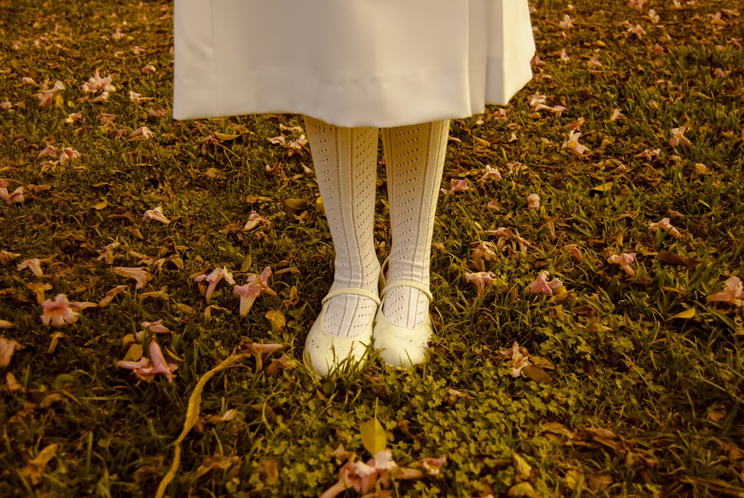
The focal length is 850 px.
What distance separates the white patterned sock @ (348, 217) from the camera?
110.7 centimetres
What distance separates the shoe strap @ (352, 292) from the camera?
114.3 centimetres
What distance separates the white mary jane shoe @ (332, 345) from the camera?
110.0 centimetres
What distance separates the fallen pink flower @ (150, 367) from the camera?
105.4 centimetres
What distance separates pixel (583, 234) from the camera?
139.8 centimetres
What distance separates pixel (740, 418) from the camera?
105.1 centimetres
